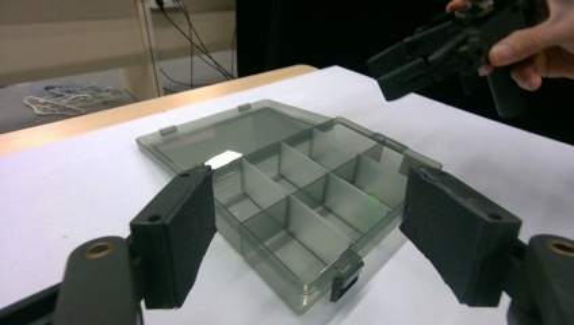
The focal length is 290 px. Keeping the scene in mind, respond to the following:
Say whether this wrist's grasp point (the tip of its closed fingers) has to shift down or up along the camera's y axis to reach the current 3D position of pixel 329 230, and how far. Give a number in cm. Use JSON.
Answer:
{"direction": "down", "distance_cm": 4.3}

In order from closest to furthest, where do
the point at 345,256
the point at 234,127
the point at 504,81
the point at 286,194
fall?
the point at 345,256, the point at 286,194, the point at 504,81, the point at 234,127

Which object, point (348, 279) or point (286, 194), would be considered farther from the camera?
point (286, 194)

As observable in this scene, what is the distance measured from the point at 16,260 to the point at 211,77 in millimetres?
2117

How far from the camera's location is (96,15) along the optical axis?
1.33 m

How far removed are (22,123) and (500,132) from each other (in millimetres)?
2118

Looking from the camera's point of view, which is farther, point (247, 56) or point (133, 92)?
point (133, 92)

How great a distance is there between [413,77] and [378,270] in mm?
165

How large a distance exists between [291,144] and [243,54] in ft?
4.16

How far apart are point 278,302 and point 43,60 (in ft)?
5.32

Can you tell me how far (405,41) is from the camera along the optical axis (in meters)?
0.28

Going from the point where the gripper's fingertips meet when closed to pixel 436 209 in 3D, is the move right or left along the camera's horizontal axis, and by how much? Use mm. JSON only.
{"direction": "right", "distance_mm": 33}

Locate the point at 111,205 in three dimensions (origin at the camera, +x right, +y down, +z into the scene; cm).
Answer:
(-15.7, 3.9, 26.3)

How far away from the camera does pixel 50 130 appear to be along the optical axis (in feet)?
1.29

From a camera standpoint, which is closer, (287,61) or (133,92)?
(287,61)

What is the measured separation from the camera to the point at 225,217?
21.7cm

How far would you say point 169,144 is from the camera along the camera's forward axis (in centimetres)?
34.4

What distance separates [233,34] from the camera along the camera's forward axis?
1810 mm

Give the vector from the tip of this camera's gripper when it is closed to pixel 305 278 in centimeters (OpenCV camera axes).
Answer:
(0.4, 7.9, 10.5)

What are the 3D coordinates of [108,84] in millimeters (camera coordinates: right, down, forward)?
(-1248, -548, 2055)

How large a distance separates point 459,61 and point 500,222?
0.725ft

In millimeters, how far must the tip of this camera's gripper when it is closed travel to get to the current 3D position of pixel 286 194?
123

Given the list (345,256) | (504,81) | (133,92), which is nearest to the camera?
(345,256)

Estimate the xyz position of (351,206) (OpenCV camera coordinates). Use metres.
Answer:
(0.057, 0.038, 0.254)

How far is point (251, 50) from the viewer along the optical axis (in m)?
1.42

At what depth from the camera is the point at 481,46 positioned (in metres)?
0.23

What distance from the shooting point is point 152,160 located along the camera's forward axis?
32.2 centimetres
